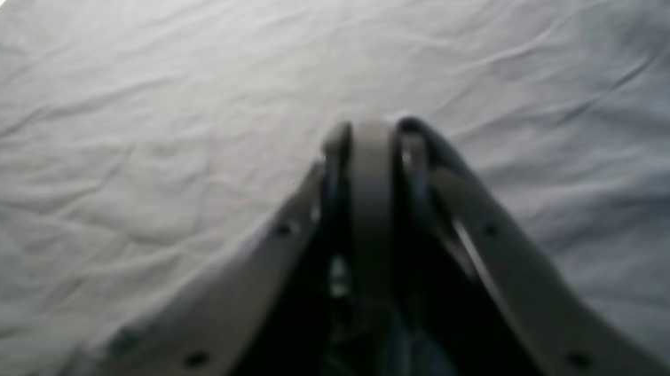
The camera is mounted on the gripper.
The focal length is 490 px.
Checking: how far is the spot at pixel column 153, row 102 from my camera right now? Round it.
around 14 inches
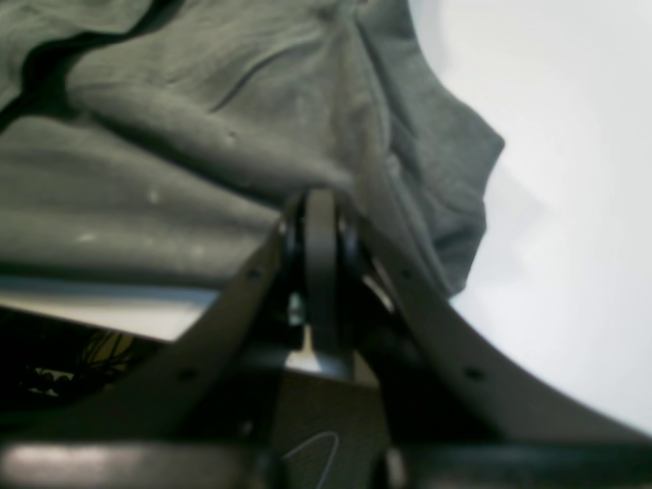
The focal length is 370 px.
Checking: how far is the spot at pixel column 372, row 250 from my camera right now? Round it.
around 4 inches
